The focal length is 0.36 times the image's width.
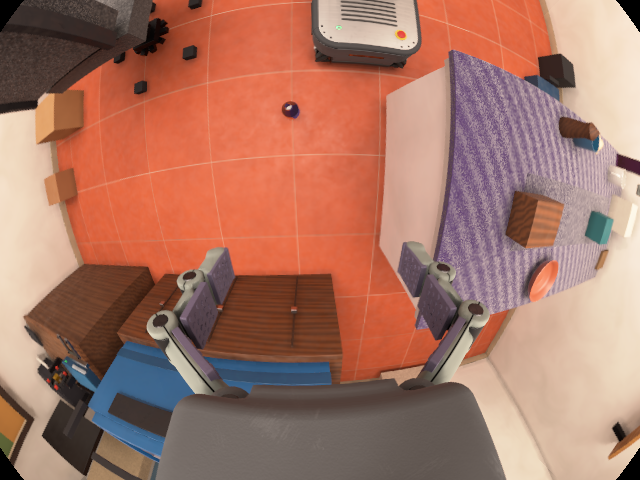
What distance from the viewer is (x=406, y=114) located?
67.0cm

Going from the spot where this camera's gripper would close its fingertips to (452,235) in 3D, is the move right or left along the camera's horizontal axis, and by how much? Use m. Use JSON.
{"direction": "right", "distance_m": 0.327}

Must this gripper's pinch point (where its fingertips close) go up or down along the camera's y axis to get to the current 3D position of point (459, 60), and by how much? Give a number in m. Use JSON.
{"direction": "up", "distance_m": 0.403}

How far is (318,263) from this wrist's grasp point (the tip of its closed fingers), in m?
1.09

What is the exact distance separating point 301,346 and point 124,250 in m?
1.33

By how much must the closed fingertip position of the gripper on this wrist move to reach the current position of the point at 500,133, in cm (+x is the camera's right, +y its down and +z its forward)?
(43.8, -26.9, 25.2)

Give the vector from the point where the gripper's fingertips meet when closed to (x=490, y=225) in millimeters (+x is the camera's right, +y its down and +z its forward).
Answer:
(454, -50, 352)

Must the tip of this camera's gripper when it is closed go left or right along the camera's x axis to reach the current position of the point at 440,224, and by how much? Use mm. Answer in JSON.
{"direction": "right", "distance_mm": 295}

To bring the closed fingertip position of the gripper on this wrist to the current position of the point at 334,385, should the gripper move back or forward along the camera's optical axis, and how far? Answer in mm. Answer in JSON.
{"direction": "back", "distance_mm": 90}

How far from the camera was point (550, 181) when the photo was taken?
0.44 meters

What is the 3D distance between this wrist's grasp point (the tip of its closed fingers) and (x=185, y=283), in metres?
0.08

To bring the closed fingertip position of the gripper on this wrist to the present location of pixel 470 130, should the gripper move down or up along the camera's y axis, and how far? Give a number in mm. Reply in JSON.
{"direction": "up", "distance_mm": 255}

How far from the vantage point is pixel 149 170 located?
3.149ft

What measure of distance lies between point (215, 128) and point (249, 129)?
17.1 centimetres

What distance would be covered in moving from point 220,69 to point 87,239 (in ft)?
5.04

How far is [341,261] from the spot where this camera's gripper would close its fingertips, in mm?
1097

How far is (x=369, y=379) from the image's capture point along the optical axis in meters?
1.74

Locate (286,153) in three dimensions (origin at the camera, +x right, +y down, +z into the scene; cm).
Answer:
(-15.2, -39.2, 98.4)

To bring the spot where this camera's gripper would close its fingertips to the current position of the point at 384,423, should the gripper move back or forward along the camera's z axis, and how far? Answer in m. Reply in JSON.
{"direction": "back", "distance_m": 0.104}

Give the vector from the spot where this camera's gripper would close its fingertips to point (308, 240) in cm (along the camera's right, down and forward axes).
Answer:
(-5.6, -1.0, 102.7)
